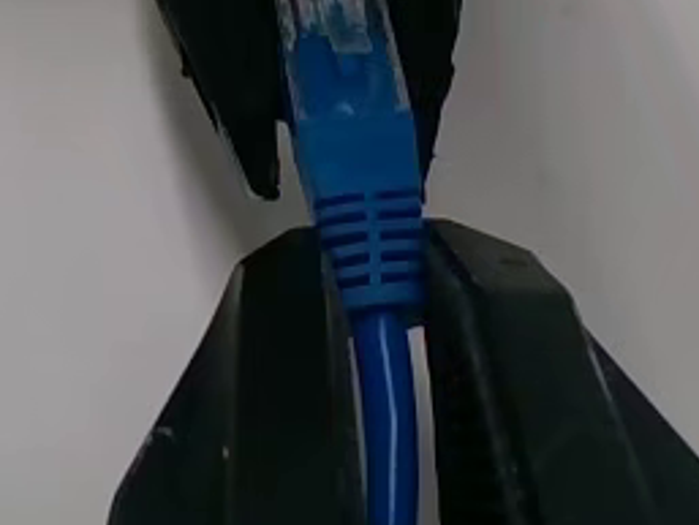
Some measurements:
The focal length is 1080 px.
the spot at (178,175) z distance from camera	151 millimeters.
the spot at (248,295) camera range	82 millimeters.
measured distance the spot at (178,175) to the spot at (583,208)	60 millimeters.
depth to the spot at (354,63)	103 millimeters.
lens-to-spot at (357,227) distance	97 millimeters.
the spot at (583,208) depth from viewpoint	162 millimeters.
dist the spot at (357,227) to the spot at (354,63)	17 millimeters.
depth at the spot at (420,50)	114 millimeters.
